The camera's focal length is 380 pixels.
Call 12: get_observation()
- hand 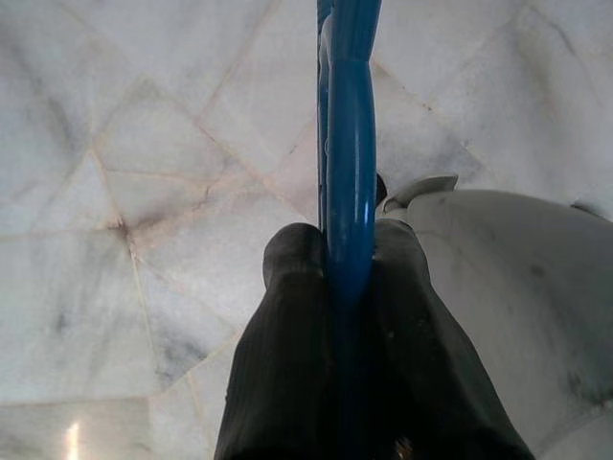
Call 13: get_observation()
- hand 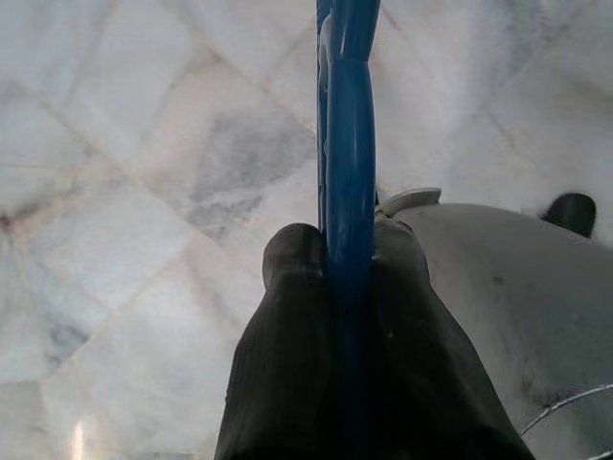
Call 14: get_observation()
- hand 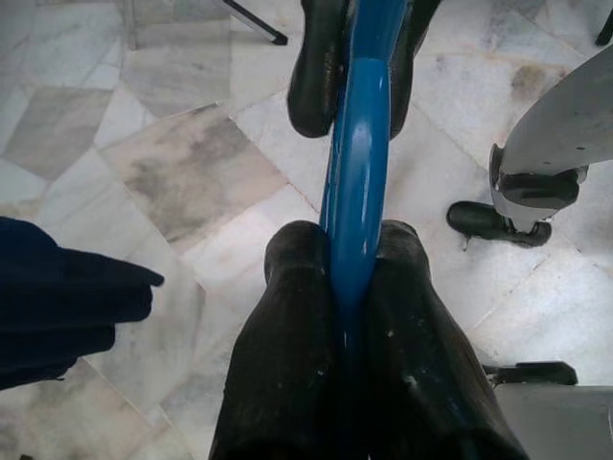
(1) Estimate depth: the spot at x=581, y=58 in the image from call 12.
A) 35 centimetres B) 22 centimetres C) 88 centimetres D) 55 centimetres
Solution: D) 55 centimetres
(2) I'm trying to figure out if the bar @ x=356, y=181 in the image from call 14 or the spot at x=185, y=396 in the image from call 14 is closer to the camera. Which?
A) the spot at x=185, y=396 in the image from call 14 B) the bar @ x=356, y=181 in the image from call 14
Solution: B) the bar @ x=356, y=181 in the image from call 14
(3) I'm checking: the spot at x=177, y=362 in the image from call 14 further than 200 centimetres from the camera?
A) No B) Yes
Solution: A) No
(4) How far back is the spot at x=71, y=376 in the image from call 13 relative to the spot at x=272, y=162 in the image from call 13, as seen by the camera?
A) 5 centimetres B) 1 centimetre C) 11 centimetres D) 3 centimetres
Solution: C) 11 centimetres
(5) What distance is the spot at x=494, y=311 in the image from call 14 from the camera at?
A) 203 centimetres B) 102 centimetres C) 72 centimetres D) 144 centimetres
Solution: C) 72 centimetres
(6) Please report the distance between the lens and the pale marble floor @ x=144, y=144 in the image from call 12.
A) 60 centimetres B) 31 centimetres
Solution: A) 60 centimetres
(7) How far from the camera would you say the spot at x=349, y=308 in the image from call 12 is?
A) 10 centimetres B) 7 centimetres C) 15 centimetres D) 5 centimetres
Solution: B) 7 centimetres
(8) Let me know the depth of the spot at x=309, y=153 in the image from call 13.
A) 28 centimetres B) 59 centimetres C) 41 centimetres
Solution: B) 59 centimetres
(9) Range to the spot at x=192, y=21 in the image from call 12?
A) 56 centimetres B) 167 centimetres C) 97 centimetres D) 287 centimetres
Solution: A) 56 centimetres
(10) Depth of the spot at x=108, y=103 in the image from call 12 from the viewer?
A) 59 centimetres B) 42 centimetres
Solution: A) 59 centimetres
